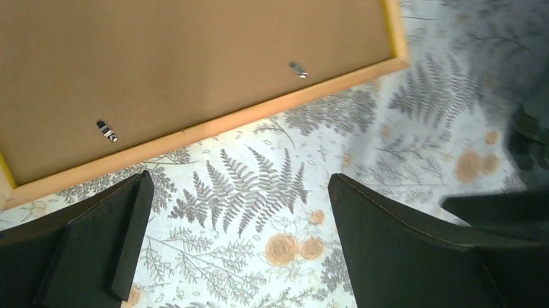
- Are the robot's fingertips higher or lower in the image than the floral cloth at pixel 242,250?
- higher
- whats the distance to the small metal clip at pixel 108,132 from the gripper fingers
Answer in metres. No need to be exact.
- 0.19 m
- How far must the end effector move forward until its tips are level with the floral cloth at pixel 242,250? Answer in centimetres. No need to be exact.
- 5 cm
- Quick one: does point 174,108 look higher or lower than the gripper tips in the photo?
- higher
